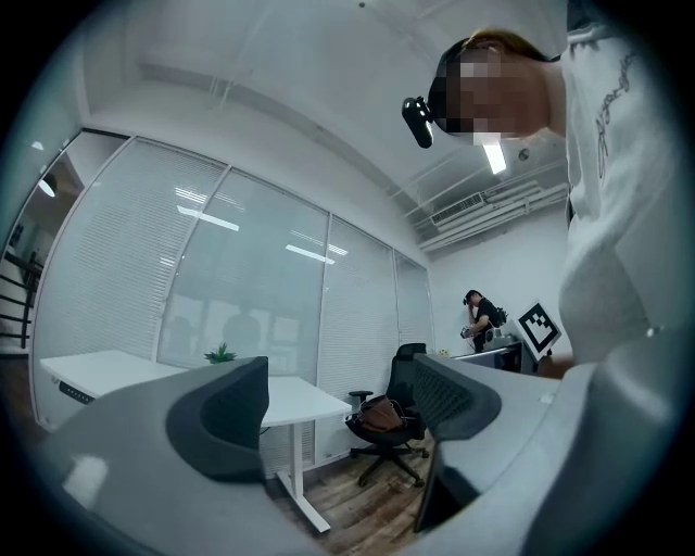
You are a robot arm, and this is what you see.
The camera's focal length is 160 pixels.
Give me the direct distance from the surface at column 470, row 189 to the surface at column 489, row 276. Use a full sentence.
From the surface at column 470, row 189 to the surface at column 489, row 276 it is 153 cm.

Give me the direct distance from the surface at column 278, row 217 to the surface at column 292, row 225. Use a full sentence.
From the surface at column 278, row 217 to the surface at column 292, row 225 it is 14 cm.

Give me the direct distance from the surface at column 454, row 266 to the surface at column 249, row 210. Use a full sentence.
From the surface at column 454, row 266 to the surface at column 249, row 210 it is 316 cm.

